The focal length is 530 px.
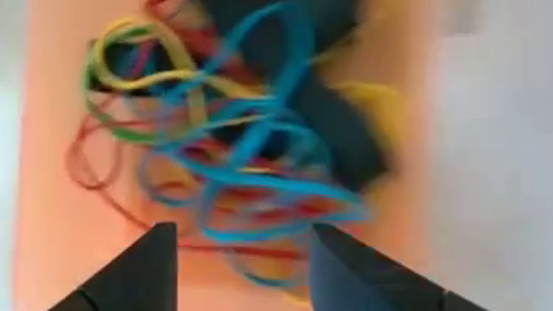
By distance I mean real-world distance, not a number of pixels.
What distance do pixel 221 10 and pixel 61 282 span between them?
0.143 m

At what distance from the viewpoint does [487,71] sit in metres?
0.213

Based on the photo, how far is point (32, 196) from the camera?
0.782 feet

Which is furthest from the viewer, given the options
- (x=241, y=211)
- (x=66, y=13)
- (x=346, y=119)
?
(x=66, y=13)

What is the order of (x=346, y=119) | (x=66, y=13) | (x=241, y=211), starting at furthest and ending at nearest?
1. (x=66, y=13)
2. (x=241, y=211)
3. (x=346, y=119)

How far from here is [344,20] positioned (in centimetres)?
19.5

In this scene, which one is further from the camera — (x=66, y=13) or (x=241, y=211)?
(x=66, y=13)

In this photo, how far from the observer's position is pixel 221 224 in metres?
0.216

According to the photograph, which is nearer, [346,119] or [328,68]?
[346,119]

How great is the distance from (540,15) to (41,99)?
0.688ft

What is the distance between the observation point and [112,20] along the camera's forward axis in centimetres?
23.4

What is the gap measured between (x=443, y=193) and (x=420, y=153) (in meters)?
0.017

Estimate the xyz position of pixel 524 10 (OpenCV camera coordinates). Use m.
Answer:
(0.090, -0.054, 0.212)

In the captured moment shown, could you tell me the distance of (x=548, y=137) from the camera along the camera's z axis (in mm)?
210

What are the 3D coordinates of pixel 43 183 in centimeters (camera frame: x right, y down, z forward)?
(-10.9, 1.3, 23.8)

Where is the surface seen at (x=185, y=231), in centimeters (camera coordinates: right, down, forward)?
(-3.9, 3.2, 22.4)

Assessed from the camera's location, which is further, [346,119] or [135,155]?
[135,155]

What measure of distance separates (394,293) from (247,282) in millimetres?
151

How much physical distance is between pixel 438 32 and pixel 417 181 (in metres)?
0.058

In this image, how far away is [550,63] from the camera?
210 millimetres

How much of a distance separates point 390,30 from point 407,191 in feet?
0.208

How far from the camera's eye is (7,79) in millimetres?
242

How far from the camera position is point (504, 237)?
0.692 ft
